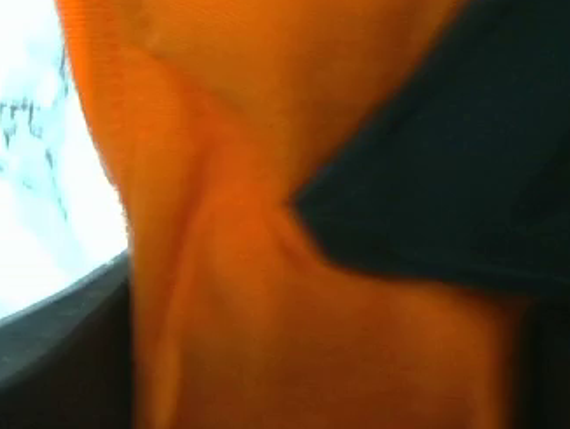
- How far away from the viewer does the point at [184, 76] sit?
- about 10.2 cm
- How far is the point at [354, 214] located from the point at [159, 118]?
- about 3.3 cm
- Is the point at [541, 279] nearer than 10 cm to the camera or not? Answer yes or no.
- yes
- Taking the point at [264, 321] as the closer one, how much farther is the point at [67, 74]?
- about 3.7 cm
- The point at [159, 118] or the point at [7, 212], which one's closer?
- the point at [159, 118]
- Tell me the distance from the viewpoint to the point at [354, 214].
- about 9.7 cm
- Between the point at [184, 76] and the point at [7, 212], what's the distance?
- about 7.4 cm
